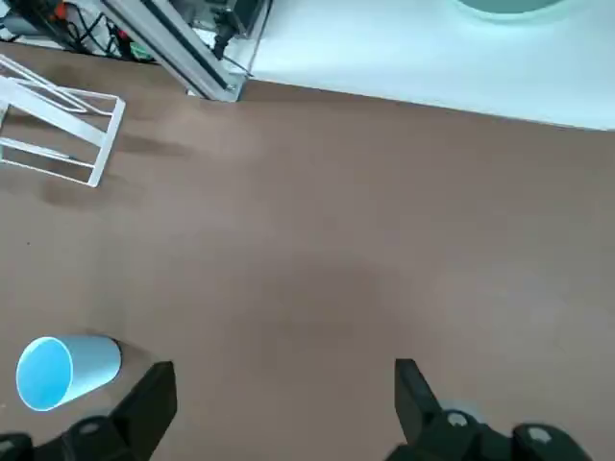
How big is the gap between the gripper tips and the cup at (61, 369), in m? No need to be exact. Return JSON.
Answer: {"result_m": 0.43}
